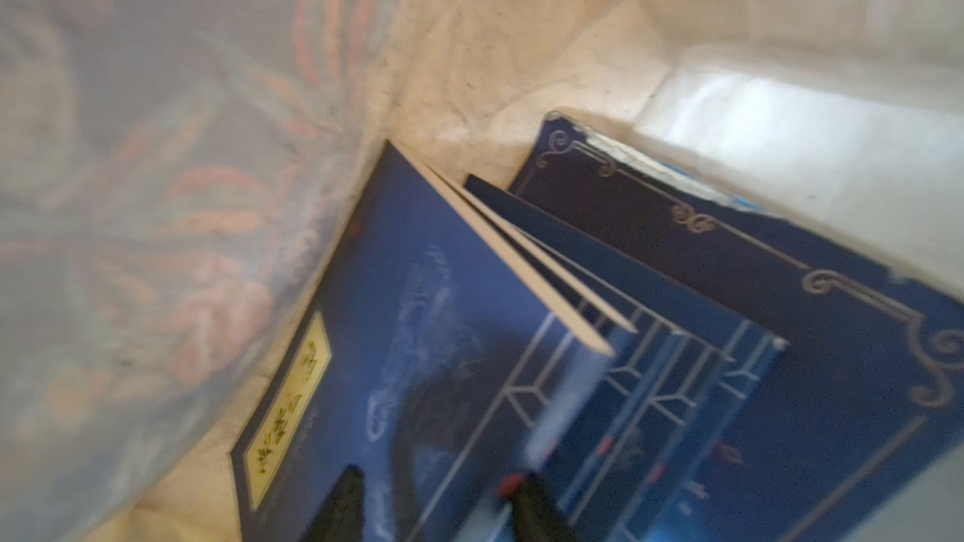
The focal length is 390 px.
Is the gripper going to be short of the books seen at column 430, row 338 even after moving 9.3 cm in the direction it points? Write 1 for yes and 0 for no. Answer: 0
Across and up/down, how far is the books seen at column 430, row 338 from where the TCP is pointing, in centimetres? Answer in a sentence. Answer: Shift 0.3 cm to the left and 1.3 cm up.
